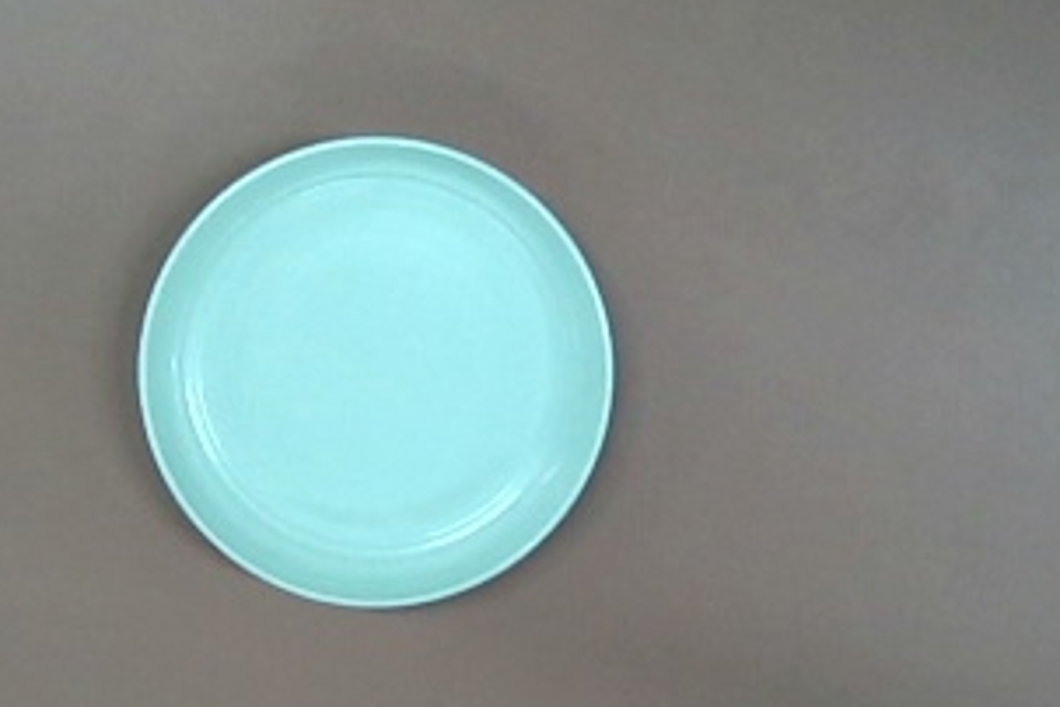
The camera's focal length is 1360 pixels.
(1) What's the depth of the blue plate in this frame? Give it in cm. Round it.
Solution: 59 centimeters
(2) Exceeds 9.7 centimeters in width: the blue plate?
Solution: yes
